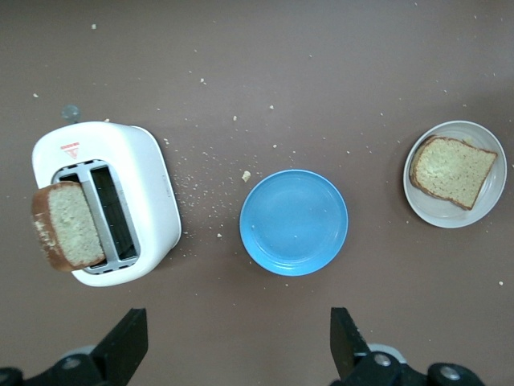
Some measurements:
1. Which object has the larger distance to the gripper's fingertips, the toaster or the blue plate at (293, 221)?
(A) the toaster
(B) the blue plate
B
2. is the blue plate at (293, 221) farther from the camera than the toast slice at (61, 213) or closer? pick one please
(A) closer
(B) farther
B
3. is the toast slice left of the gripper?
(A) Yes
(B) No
A
